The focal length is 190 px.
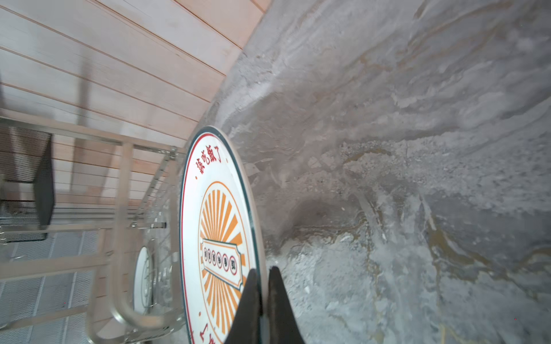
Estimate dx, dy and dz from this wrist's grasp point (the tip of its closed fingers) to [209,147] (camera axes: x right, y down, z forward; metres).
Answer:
(-0.042, -0.067, 0.066)

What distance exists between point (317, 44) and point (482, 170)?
0.192 meters

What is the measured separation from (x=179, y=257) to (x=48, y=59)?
1.333 ft

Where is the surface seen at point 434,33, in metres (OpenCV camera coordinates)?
(0.131, -0.096, 0.146)

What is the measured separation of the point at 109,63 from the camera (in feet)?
1.183

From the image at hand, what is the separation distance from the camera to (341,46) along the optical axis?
0.204m

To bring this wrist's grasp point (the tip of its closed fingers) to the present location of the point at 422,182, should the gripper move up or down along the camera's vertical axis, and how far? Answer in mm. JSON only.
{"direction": "up", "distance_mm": 41}

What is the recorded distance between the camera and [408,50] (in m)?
0.157

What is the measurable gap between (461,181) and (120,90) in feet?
1.756

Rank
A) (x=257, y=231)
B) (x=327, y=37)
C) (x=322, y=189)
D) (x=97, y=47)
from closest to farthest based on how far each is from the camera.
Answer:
(x=257, y=231), (x=322, y=189), (x=327, y=37), (x=97, y=47)

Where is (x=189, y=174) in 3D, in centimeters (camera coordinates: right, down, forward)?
(-7.5, 0.5, 20.1)

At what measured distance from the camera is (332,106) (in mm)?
203

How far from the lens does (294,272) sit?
0.690 ft

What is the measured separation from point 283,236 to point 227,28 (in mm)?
352

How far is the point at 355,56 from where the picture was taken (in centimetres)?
19.1

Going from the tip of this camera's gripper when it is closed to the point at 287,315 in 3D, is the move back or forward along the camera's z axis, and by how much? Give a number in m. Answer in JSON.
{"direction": "back", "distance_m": 0.029}

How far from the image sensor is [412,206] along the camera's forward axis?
0.465 ft

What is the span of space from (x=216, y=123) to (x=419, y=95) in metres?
0.337

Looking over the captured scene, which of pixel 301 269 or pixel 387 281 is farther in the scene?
pixel 301 269

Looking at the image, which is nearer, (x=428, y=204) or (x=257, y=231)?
(x=257, y=231)

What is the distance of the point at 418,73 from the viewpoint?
0.150m

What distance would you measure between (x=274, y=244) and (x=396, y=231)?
13.3cm

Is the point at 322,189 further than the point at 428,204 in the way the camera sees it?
Yes

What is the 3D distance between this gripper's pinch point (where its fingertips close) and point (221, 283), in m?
0.067

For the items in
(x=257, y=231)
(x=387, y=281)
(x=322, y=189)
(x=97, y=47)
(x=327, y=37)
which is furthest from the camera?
(x=97, y=47)

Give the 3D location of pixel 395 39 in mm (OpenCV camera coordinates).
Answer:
(115, -104, 166)

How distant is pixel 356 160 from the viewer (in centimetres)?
17.7
